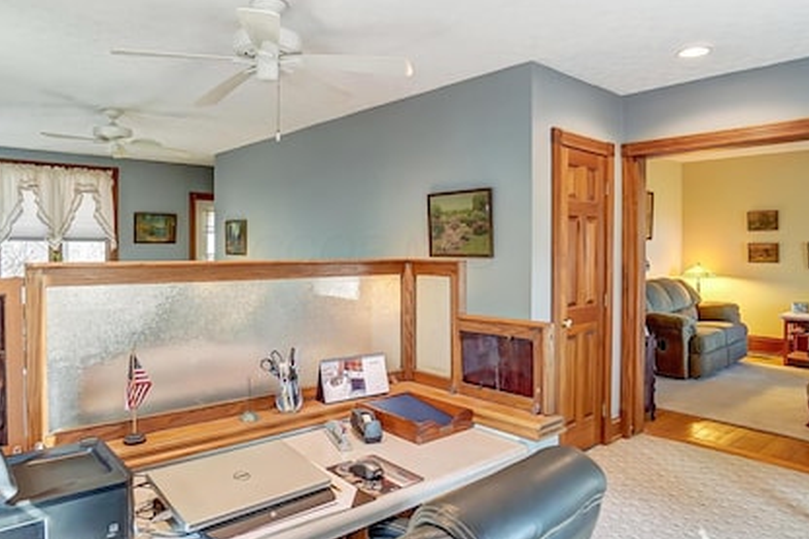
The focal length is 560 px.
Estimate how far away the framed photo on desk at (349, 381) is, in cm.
217.8
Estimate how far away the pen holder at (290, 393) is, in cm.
199.2
